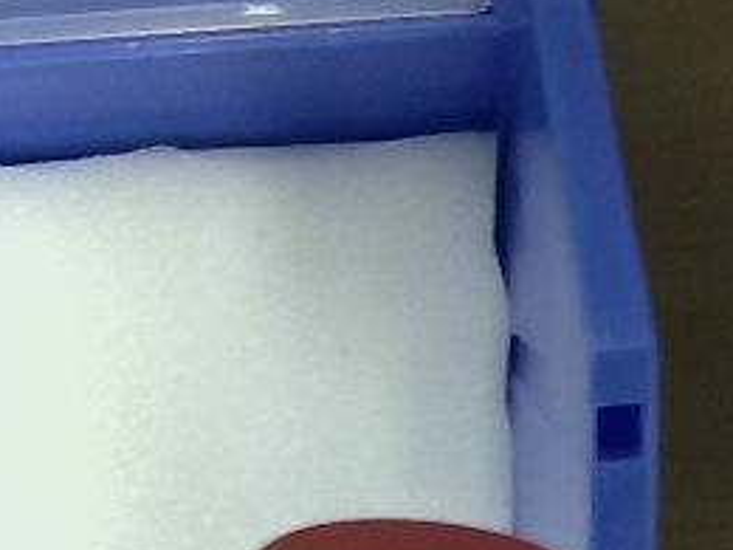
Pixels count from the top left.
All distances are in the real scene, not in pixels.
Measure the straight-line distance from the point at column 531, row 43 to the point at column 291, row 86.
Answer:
58 mm
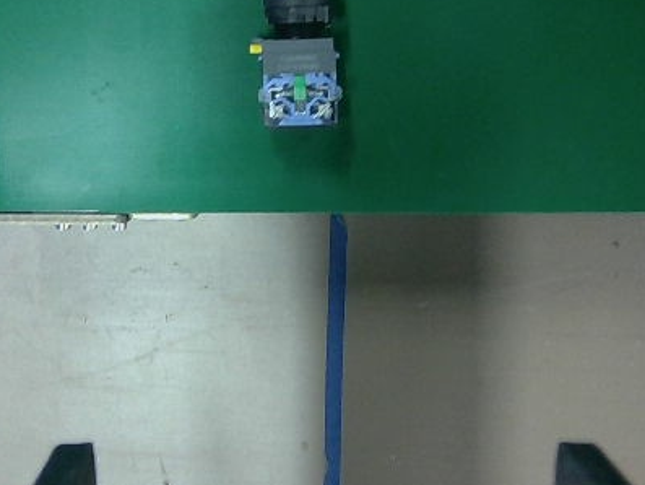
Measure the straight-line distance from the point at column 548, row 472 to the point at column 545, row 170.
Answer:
209 mm
